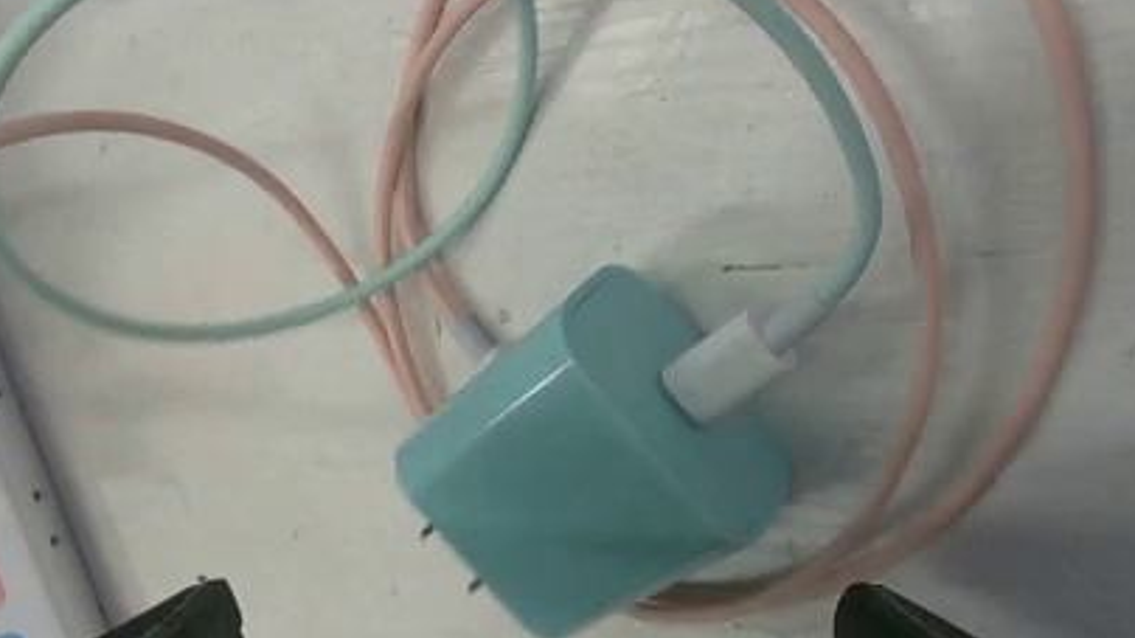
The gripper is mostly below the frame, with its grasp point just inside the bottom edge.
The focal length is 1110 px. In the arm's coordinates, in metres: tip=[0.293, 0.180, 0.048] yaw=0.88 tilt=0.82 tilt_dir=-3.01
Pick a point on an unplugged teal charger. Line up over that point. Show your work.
Unplugged teal charger: at (594, 456)
Spot straight below the gripper: (589, 580)
Gap right in the image ≈ 0.002 m
Gap up in the image ≈ 0.020 m
Image right, in the arm's axes = (cos(yaw), sin(yaw)) = (cos(0.88), sin(0.88)) = (0.637, 0.771)
Image up, in the arm's axes = (-sin(yaw), cos(yaw)) = (-0.771, 0.637)
Move = gap right · image right + gap up · image up = 0.002 · (0.637, 0.771) + 0.020 · (-0.771, 0.637) = (-0.014, 0.014) m
Goal = tip + move = (0.293, 0.180) + (-0.014, 0.014) = (0.279, 0.194) m
Distance to move = √((-0.014)² + 0.014²) = 0.01980 m
Lined up already (within 0.02 m)? 0.01980 < 0.02, so yes
